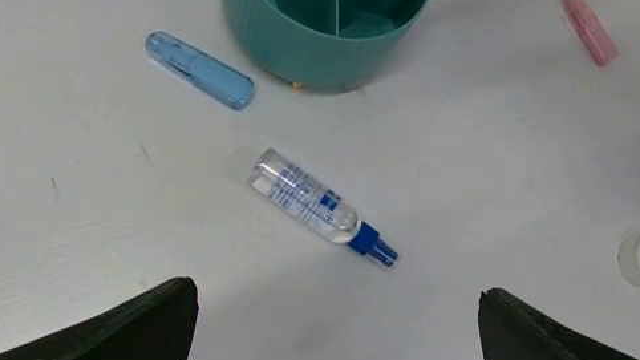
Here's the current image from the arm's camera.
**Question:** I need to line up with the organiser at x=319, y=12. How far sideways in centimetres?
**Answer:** left: 2.3 cm

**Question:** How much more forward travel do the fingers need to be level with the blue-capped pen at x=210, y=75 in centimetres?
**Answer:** approx. 26.0 cm

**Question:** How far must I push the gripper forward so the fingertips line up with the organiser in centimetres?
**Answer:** approx. 28.1 cm

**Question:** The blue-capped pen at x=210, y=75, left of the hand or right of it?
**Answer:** left

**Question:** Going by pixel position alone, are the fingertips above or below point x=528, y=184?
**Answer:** below

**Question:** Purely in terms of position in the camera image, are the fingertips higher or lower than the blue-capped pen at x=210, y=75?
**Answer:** lower

